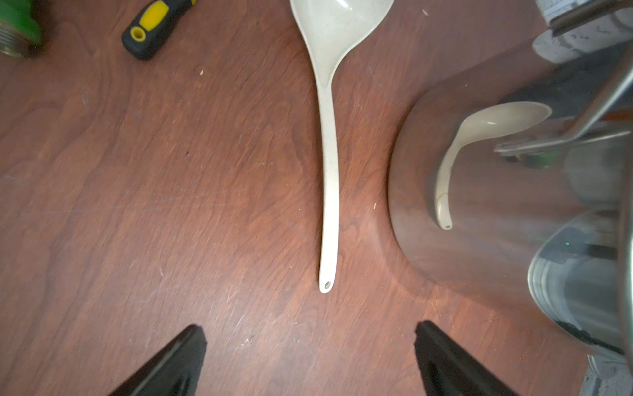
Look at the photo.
front-most of the spot at pixel (297, 291), the spot at pixel (108, 157) = The spot at pixel (108, 157).
nearest pick (the spot at pixel (476, 311), the spot at pixel (474, 101)) = The spot at pixel (474, 101).
the spot at pixel (137, 191) depth (from camera) = 16.6 cm.
larger camera distance the spot at pixel (291, 296) or the spot at pixel (533, 356) = The spot at pixel (533, 356).
the spot at pixel (474, 101) ↔ the spot at pixel (533, 356) distance = 49.7 cm.
